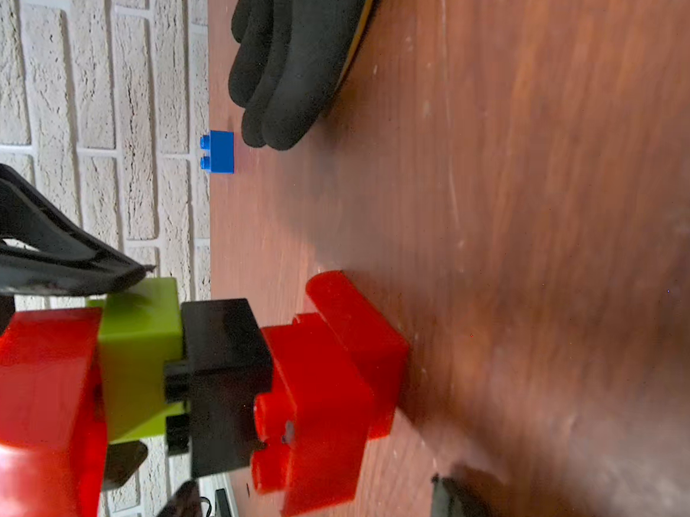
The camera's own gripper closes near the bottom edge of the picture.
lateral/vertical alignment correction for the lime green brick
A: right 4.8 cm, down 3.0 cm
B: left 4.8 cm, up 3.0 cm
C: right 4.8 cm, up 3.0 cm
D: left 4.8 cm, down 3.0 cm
B
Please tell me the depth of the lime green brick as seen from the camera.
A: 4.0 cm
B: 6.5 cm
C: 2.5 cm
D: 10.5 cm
D
